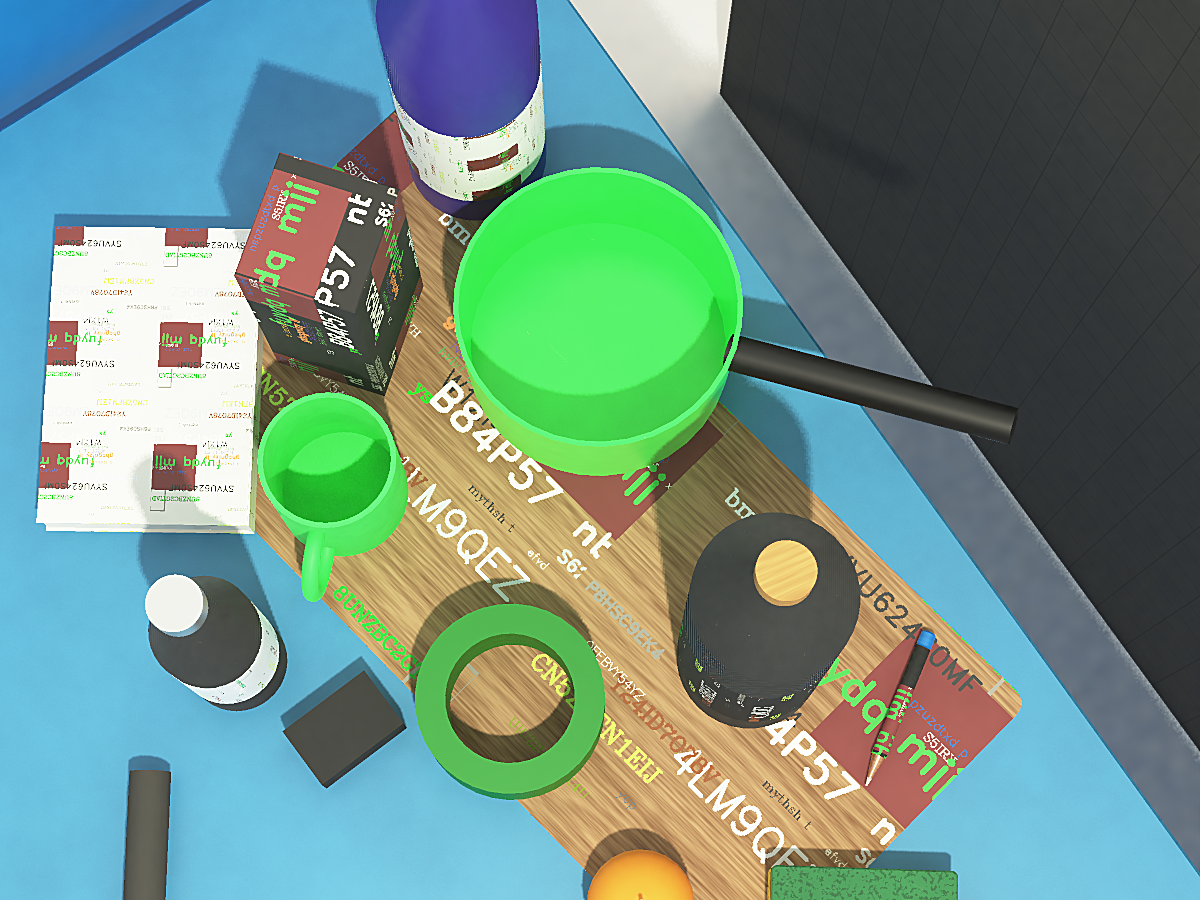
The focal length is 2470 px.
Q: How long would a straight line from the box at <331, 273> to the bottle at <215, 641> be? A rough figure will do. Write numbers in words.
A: twenty-one centimetres
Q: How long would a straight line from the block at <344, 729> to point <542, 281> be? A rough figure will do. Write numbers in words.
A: thirty-one centimetres
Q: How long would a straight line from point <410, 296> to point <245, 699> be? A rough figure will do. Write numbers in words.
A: twenty-six centimetres
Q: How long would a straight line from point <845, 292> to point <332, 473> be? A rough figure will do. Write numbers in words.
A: one hundred five centimetres
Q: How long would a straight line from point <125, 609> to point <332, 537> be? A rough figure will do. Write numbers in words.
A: fifteen centimetres
